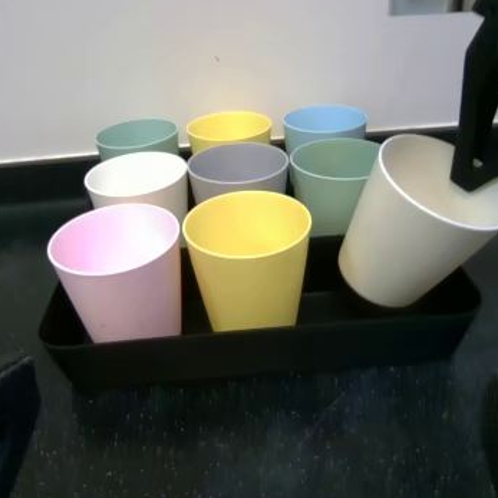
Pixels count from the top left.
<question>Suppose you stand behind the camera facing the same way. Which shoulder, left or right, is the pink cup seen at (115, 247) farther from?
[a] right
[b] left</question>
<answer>[a]</answer>
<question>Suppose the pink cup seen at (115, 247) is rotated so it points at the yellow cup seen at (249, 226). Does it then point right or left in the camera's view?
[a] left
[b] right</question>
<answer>[b]</answer>
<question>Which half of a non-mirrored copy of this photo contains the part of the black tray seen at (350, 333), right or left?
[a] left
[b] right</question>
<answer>[b]</answer>
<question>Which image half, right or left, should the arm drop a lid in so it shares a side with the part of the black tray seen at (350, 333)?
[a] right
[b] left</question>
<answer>[a]</answer>
